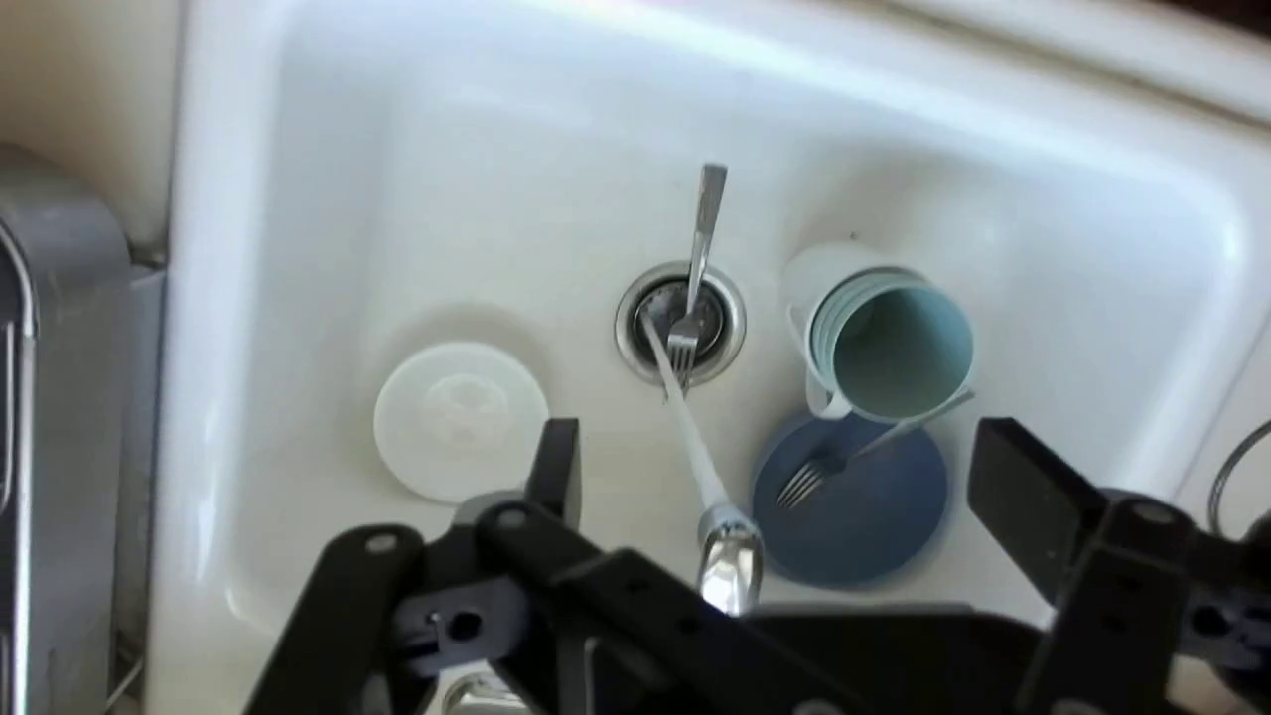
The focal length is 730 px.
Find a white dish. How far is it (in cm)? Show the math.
Pixel: (463, 422)
Endpoints: (430, 498), (485, 345)
Span in the image = √((485 − 430)² + (498 − 345)²) = 163 px
Actual span ≈ 14.4 cm
Distance from the camera = focal length × actual span ÷ span in the image = 730 × 14.4 ÷ 163 = 64.5 cm
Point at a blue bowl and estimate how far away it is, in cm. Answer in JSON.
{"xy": [854, 527], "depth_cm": 66.5}
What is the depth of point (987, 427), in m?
0.154
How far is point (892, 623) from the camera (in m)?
0.094
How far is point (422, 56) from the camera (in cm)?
48.0
